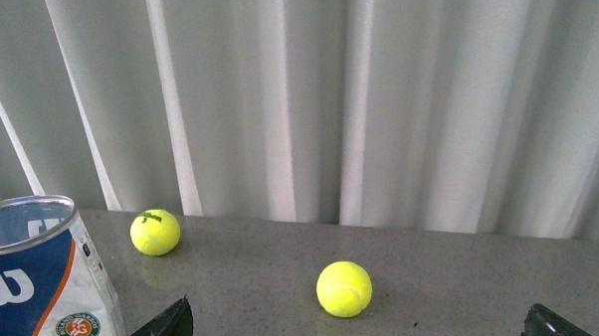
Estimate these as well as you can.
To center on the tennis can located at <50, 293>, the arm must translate left.
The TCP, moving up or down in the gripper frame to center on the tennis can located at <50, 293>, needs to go 10.0 centimetres down.
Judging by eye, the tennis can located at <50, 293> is 25.9 centimetres from the camera.
